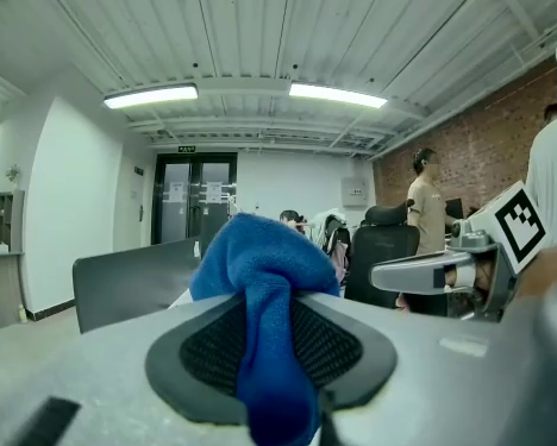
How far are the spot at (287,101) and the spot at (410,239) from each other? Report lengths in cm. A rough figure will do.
251
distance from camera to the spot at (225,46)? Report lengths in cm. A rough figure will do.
132
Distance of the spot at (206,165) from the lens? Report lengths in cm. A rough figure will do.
365
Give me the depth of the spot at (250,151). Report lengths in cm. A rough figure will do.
371
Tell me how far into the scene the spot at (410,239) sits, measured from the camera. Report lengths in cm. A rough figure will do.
81
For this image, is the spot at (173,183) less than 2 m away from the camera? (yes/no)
no
